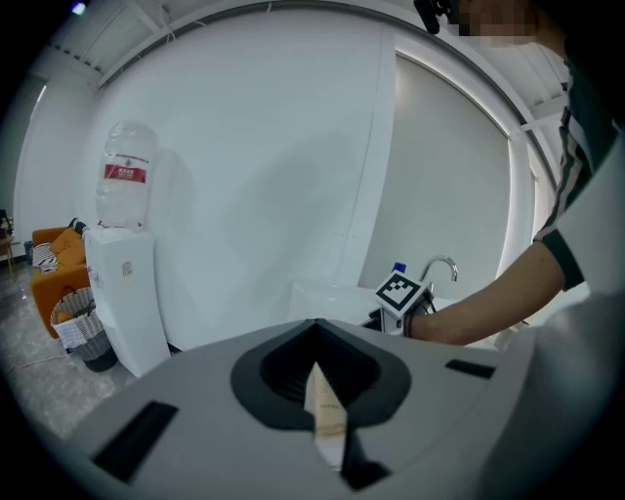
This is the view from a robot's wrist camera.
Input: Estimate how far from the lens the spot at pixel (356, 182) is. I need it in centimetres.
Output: Looks like 50.8 centimetres.
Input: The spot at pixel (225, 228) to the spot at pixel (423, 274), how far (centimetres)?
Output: Around 81.5 centimetres, point to point.
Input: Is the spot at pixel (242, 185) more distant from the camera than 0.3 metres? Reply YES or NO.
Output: YES
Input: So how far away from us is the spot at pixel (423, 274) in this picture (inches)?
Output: 20.1 inches.
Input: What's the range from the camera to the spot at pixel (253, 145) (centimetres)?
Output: 47.7 centimetres.
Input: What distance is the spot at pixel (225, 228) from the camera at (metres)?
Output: It's about 0.525 metres away.
